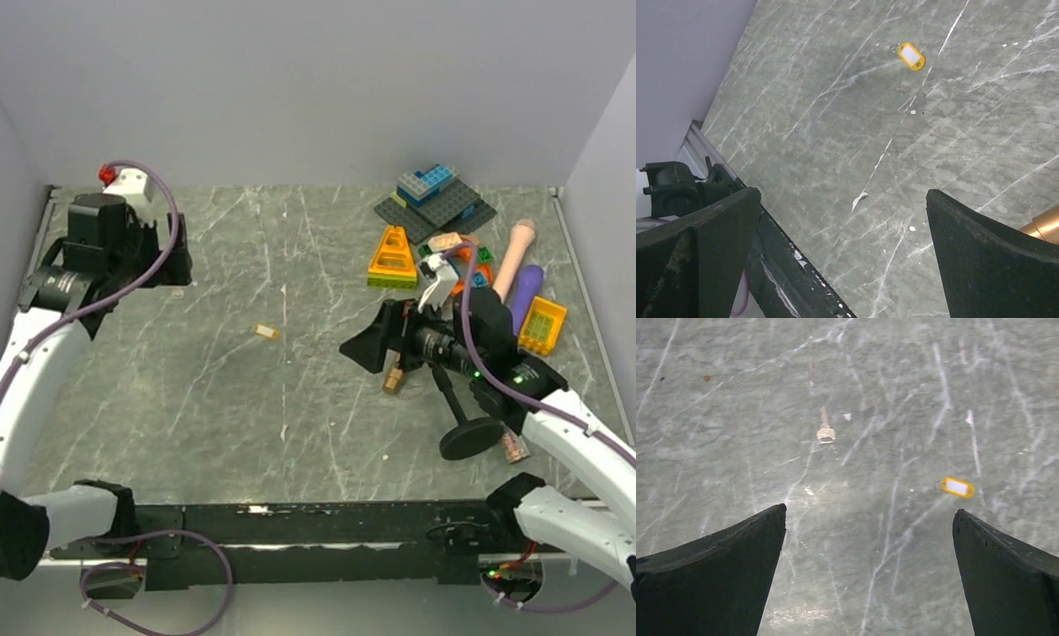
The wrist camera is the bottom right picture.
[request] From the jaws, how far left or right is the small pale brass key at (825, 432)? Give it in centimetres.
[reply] Left by 7.2 centimeters
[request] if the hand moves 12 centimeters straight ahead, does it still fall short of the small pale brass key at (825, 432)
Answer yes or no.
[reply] Yes
